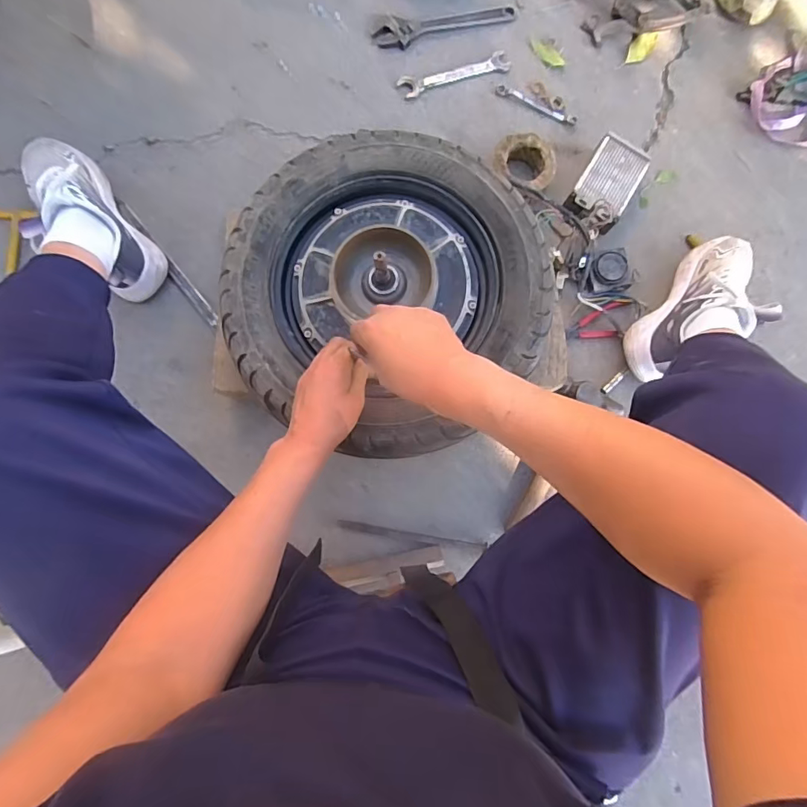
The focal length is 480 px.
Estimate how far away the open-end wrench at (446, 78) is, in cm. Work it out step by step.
Edge pixels: (397, 88), (507, 60)
True span parallel to the image plane ≈ 18.3 cm
Apparent span = √((507 − 397)² + (88 − 60)²) = 114 px
Depth = focal length × true span ÷ apparent span = 480 × 18.3 ÷ 114 = 77.1 cm
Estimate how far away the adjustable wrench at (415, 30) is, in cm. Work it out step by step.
Edge pixels: (370, 31), (515, 19)
True span parallel to the image plane ≈ 24.1 cm
Apparent span = √((515 − 370)² + (31 − 19)²) = 145 px
Depth = focal length × true span ÷ apparent span = 480 × 24.1 ÷ 145 = 79.8 cm
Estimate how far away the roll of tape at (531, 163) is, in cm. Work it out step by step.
Edge pixels: (493, 162), (556, 162)
True span parallel to the image plane ≈ 10.0 cm
Apparent span = 556 − 493 = 63 px
Depth = focal length × true span ÷ apparent span = 480 × 10.0 ÷ 63 = 76.2 cm
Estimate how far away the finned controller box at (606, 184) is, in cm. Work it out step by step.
Edge pixels: (642, 150), (590, 237)
True span parallel to the image plane ≈ 15.5 cm
Apparent span = √((642 − 590)² + (237 − 150)²) = 101 px
Depth = focal length × true span ÷ apparent span = 480 × 15.5 ÷ 101 = 73.7 cm
